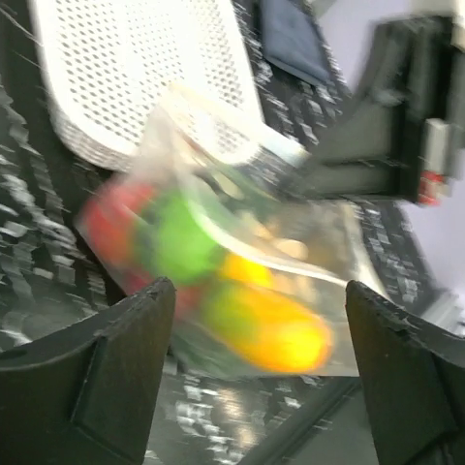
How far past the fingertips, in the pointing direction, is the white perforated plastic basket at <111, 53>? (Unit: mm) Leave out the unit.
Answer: 390
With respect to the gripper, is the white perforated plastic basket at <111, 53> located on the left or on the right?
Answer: left
